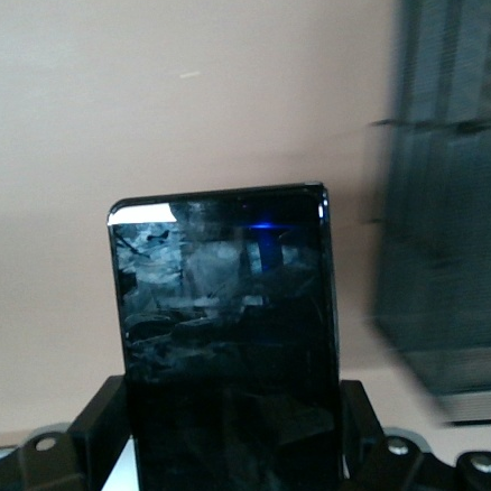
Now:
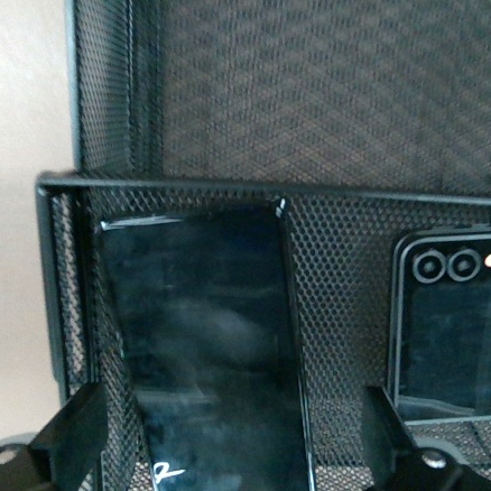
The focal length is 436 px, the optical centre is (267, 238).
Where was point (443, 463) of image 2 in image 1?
on the gripper
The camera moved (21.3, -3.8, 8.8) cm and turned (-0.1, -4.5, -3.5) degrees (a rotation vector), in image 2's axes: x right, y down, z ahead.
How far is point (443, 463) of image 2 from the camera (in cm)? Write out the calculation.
In image 1: it moves with the camera, so can't triangulate
Depth ≈ 10.2 cm
